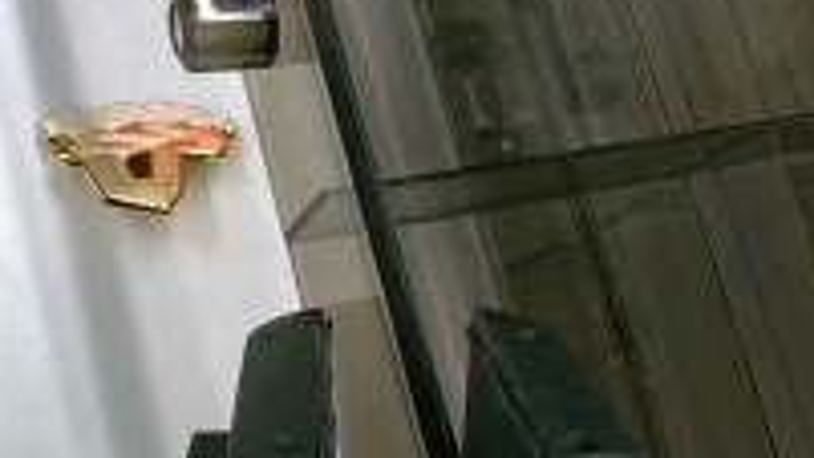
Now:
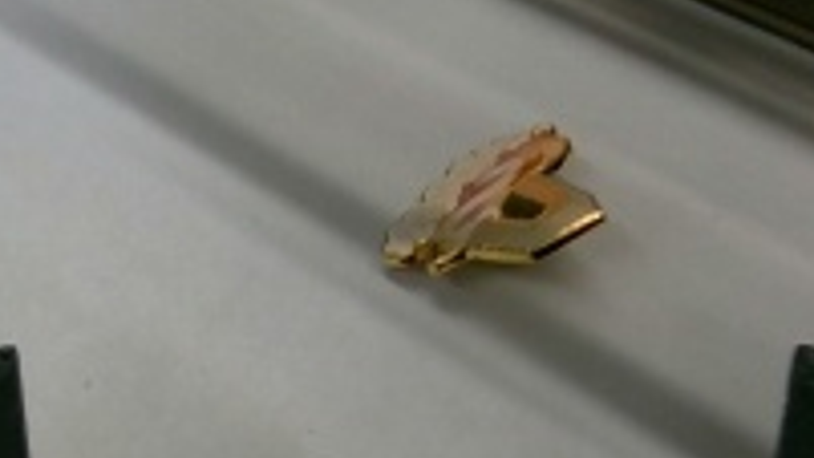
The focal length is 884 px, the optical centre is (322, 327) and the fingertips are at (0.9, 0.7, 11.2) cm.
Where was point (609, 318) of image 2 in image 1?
[146, 276]
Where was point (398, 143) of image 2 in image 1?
[139, 59]
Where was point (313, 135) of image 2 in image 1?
[89, 6]
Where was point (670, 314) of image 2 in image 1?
[186, 303]
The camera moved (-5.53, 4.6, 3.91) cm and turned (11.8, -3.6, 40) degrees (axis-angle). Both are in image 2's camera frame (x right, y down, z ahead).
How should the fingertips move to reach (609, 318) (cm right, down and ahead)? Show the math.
In image 1: (146, 276)
Lens distortion: small
With the camera's turn undone = (146, 276) rotated by (-11.8, 3.6, -40) degrees = (266, 553)
Disparity in x = 266 - 609 = -343 px
Pixels from centre = 266 - 322 = -56 px
Depth = (focal length * move right - pixels from centre * move ahead) / disparity = (884 * (-5.53) - (-56) * 3.91) / (-343) = (-4888.52 - (-218.96)) / (-343) = -4669.56 / (-343) = 13.6 cm
Right of the camera = (x - centre x) * depth / focal length = (609 - 322) * 13.6 / 884 = 4.4 cm
Down from the camera = (y - centre y) * depth / focal length = (318 - 327) * 13.6 / 884 = -0.1 cm
From the fingertips = (right, down, depth) - fingertips = (4.4, -0.1, 13.6) - (0.9, 0.7, 11.2) = (3.5, -0.8, 2.4) cm
Is that point where the fingertips would close? no
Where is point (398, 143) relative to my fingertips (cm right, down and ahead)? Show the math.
In image 1: (139, 59)
Lens distortion: small
With the camera's turn undone = (139, 59) rotated by (-11.8, 3.6, -40) degrees = (132, 390)
Disparity in x = 132 - 398 = -266 px
Pixels from centre = 132 - 322 = -190 px
Depth = (focal length * move right - pixels from centre * move ahead) / disparity = (884 * (-5.53) - (-190) * 3.91) / (-266) = (-4888.52 - (-742.9)) / (-266) = -4145.62 / (-266) = 15.6 cm
Right of the camera = (x - centre x) * depth / focal length = (398 - 322) * 15.6 / 884 = 1.3 cm
Down from the camera = (y - centre y) * depth / focal length = (143 - 327) * 15.6 / 884 = -3.2 cm
From the fingertips = (right, down, depth) - fingertips = (1.3, -3.2, 15.6) - (0.9, 0.7, 11.2) = (0.4, -3.9, 4.4) cm
Is that point where the fingertips would close? no
